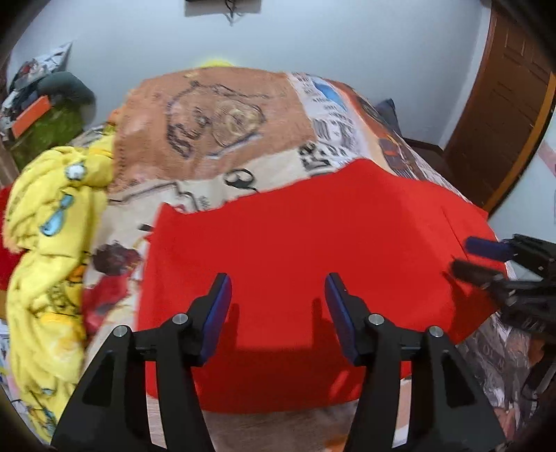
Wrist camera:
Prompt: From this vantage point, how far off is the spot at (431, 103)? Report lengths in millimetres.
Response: approximately 1267 millimetres

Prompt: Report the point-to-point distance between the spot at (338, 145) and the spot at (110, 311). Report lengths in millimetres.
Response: approximately 457 millimetres

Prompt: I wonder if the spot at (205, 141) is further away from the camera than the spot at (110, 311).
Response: yes

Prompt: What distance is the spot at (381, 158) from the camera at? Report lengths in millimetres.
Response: approximately 415 millimetres

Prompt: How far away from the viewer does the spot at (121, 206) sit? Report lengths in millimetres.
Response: approximately 302 millimetres

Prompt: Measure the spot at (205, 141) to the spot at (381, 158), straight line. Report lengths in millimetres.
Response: approximately 372 millimetres

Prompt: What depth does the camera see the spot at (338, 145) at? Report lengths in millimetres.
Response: approximately 371 millimetres

